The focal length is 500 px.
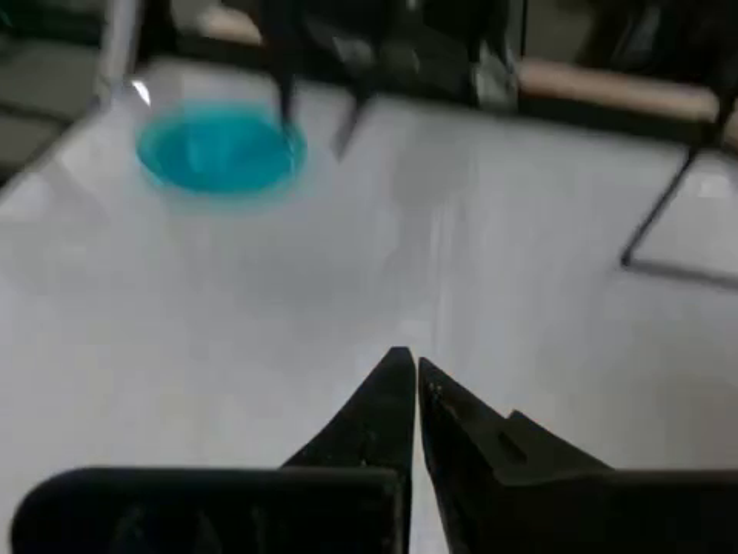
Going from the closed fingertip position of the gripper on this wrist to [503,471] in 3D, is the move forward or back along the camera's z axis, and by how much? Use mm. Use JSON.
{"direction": "back", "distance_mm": 51}

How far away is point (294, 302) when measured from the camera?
0.354 metres

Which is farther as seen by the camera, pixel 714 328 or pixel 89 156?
pixel 89 156

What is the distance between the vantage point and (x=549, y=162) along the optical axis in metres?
0.520

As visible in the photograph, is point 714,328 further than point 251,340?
Yes

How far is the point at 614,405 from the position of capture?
325 mm

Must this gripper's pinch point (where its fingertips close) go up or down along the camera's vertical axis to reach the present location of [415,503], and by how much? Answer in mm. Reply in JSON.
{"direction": "down", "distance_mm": 102}

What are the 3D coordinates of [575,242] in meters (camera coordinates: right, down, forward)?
(0.180, -0.030, 0.436)

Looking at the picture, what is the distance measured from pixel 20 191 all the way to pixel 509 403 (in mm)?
411

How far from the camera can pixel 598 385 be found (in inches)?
13.16

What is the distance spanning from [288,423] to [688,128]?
57.1 cm

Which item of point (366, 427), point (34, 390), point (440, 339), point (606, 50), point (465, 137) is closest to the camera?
point (366, 427)

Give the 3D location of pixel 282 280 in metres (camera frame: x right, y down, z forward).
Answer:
(-0.064, 0.003, 0.367)

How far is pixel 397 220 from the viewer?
429 mm

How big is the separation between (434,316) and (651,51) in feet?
8.832

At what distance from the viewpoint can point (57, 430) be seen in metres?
0.271

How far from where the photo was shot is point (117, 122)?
484 mm

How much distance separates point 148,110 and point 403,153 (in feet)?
0.873

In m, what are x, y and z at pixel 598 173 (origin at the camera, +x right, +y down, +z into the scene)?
(0.237, -0.107, 0.516)

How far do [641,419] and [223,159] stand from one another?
395 mm

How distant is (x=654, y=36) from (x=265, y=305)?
273.9cm

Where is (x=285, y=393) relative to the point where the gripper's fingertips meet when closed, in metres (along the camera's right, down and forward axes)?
(-0.060, 0.052, 0.194)

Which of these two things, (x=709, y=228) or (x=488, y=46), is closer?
(x=709, y=228)

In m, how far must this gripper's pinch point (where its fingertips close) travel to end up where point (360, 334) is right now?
0.234

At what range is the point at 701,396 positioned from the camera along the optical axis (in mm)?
338

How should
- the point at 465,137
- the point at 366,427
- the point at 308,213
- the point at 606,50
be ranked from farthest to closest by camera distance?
the point at 606,50 → the point at 465,137 → the point at 308,213 → the point at 366,427

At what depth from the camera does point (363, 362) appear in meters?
0.326
